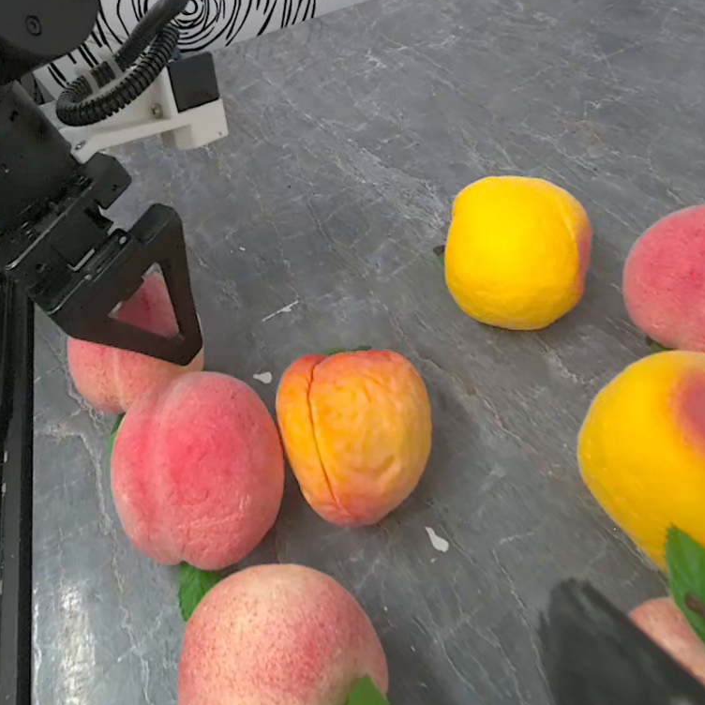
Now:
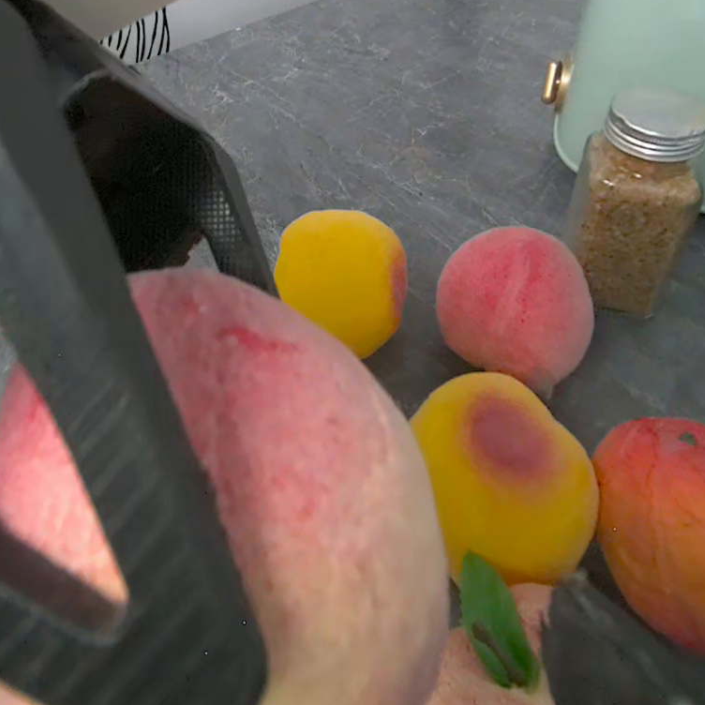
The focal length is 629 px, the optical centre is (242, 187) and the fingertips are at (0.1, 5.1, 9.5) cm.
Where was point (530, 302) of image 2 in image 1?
out of view
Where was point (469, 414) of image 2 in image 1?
[677, 388]
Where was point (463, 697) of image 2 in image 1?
[677, 663]
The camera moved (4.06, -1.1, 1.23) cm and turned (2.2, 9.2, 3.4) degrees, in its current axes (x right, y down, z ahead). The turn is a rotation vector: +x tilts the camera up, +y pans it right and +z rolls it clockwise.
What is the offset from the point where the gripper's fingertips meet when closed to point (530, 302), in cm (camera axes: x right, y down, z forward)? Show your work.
Match in image 1: out of view, so can't triangulate
Depth by eye ≈ 28.9 cm
Right of the camera ≈ 13.3 cm
Down from the camera ≈ 4.9 cm
From the fingertips = (right, down, depth) − fingertips = (13.3, 4.9, 28.9) − (0.1, 5.1, 9.5) = (13.2, -0.2, 19.4) cm
If I closed now, would that point be between the fingertips? no
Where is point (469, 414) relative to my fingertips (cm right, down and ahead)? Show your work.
Match in image 1: (677, 388)
Lens distortion: small
Corrected for the turn = (677, 388) rotated by (-2.2, -9.2, -3.4) degrees = (556, 374)
Shift in x = 556 − 469 = 87 px
Pixels from centre = 556 − 242 = 314 px
Depth = (focal length × move right − pixels from centre × move ahead) ÷ shift = (629 × 4.06 − 314 × 1.23) ÷ 87 = (2553.74 − 386.22) ÷ 87 = 2167.52 ÷ 87 = 24.9 cm
Right of the camera ≈ 9.0 cm
Down from the camera ≈ 8.4 cm
From the fingertips = (right, down, depth) − fingertips = (9.0, 8.4, 24.9) − (0.1, 5.1, 9.5) = (8.9, 3.3, 15.4) cm
If I closed now, would that point be between the fingertips? no
